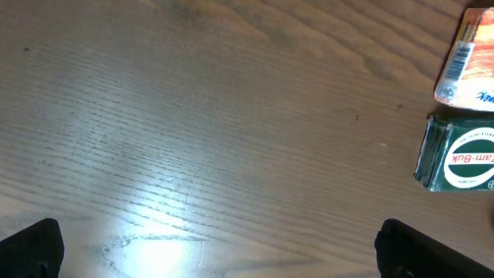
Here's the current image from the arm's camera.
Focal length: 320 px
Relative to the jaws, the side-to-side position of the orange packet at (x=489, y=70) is 20.5 centimetres to the right.
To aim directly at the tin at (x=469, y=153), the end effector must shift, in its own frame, down.
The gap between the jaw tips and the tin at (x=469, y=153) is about 27.0 centimetres.
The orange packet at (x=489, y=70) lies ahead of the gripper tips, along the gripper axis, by 16.0 centimetres.
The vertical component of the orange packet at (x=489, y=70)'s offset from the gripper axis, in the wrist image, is 0.5 centimetres up.
